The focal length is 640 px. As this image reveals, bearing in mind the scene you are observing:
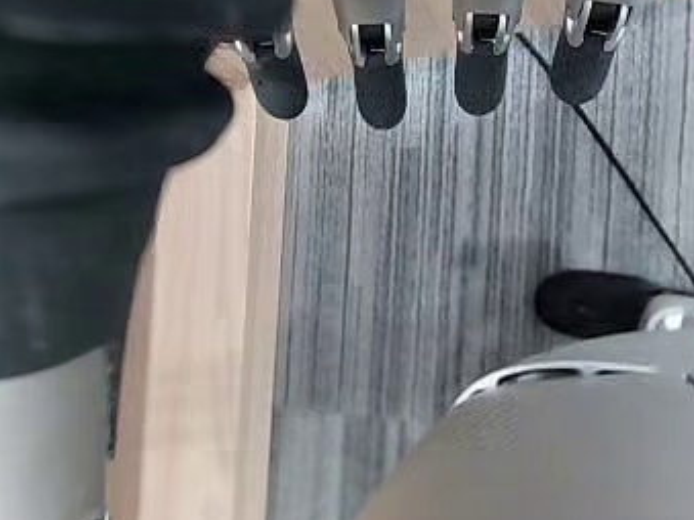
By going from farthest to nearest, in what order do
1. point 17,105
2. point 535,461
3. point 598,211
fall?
1. point 598,211
2. point 535,461
3. point 17,105

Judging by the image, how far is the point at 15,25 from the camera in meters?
0.044

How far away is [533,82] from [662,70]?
0.115 m

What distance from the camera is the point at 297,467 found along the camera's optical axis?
70.6 centimetres

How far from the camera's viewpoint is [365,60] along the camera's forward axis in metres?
0.169

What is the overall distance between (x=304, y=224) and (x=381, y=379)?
0.620 ft

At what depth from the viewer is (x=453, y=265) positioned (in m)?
0.656

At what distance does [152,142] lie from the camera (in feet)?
0.184

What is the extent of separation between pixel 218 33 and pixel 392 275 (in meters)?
0.620

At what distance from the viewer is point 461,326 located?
0.651 meters

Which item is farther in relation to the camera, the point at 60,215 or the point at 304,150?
the point at 304,150

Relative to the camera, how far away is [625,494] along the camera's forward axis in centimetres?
11.3

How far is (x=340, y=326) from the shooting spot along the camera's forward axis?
695mm

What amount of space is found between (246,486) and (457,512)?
1.971 feet

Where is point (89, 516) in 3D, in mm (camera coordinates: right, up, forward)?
(-29, -29, 74)

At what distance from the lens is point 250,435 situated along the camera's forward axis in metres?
0.674

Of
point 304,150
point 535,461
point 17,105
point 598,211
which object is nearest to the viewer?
point 17,105

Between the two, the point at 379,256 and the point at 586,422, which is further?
the point at 379,256

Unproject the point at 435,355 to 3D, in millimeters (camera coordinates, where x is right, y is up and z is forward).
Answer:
(90, -98, 660)

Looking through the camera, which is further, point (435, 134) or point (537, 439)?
point (435, 134)

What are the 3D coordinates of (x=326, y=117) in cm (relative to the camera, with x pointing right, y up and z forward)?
(-2.3, 15.6, 70.7)

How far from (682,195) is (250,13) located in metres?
0.610

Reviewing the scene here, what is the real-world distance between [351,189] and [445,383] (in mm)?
227
